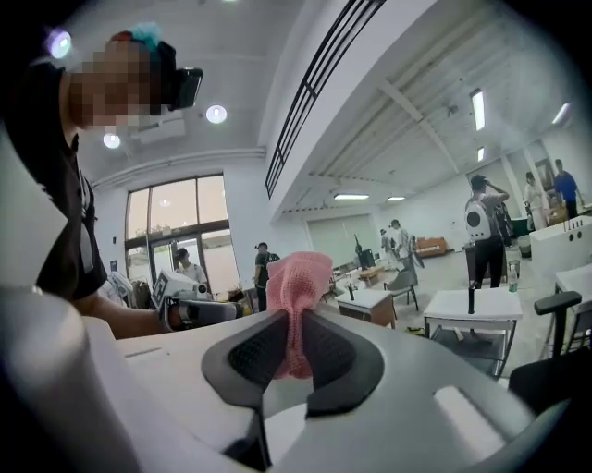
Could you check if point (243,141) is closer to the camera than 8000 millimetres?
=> yep
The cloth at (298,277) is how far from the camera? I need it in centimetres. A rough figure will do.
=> That's 11 centimetres.
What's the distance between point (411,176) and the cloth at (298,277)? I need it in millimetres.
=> Somewhere around 5123 millimetres.
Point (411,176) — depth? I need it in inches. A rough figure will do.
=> Looks like 128 inches.
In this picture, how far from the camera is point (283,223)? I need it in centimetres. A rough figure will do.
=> It's roughly 438 centimetres from the lens.
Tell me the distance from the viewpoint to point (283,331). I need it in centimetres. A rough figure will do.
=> The camera is 10 centimetres from point (283,331).
